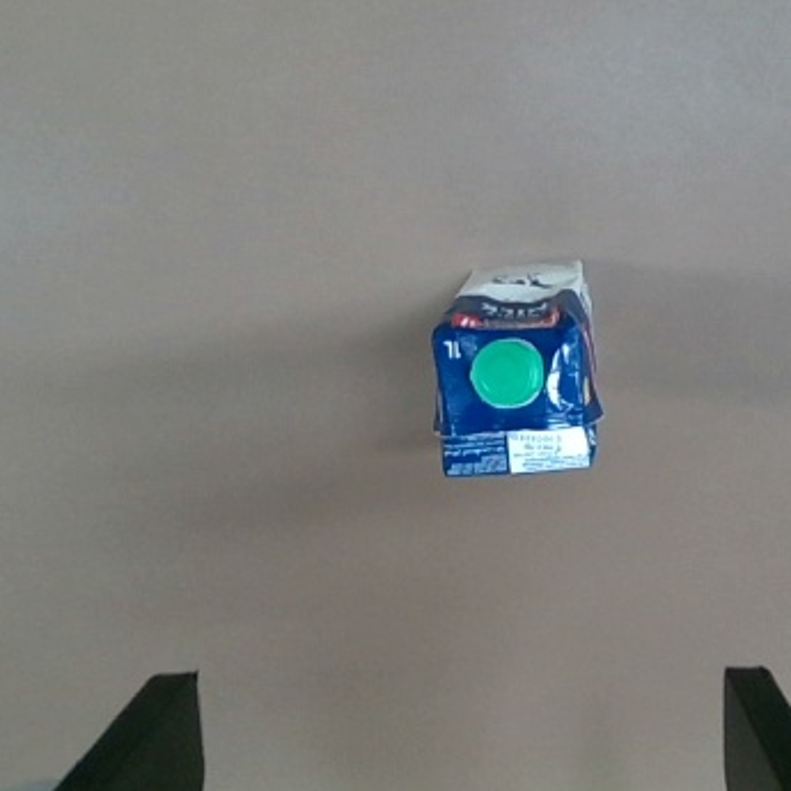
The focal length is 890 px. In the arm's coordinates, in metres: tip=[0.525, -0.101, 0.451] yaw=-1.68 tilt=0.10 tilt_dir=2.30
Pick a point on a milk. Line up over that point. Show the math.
Milk: at (517, 393)
Where the gripper would land: (527, 389)
Gap right in the picture ≈ -0.005 m
Gap up in the picture ≈ -0.002 m
Picture right, in the arm's axes = (cos(yaw), sin(yaw)) = (cos(-1.68), sin(-1.68)) = (-0.109, -0.994)
Picture up, in the arm's axes = (-sin(yaw), cos(yaw)) = (0.994, -0.109)
Move = gap right × picture right + gap up × picture up = -0.005 × (-0.109, -0.994) + (-0.002) × (0.994, -0.109) = (-0.001, 0.005) m
Target = tip + move = (0.525, -0.101) + (-0.001, 0.005) = (0.524, -0.096) m
Distance to move = √((-0.001)² + 0.005²) = 0.005 m
Lined up before the move (within 0.02 m)? 0.005 < 0.02, so yes
